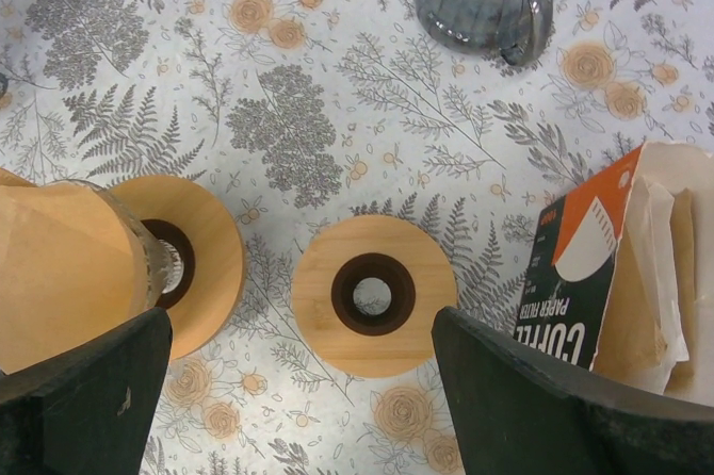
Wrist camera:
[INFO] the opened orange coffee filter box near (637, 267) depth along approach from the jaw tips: 70 mm.
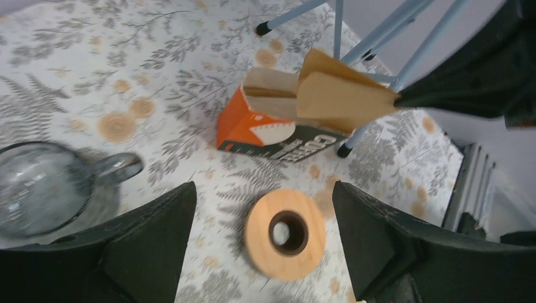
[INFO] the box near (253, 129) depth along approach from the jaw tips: 144 mm.
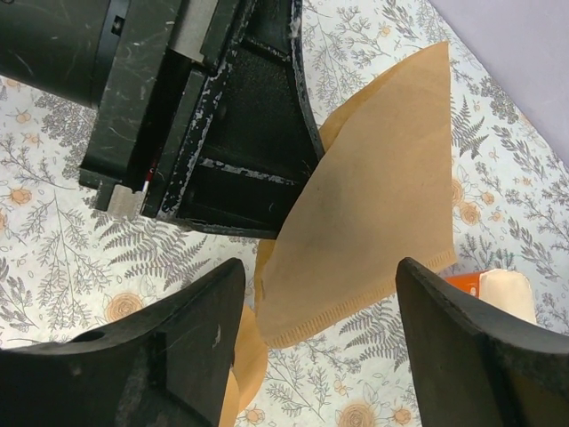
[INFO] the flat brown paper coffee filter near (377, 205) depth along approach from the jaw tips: 28 mm.
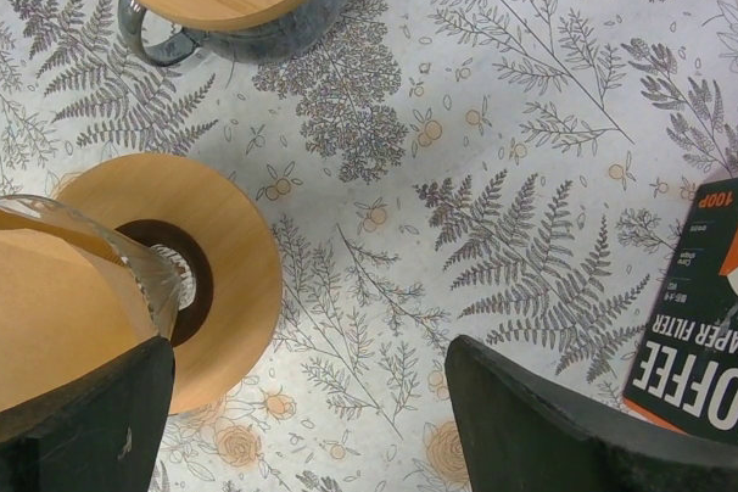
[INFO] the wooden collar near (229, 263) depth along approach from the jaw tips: 76 mm.
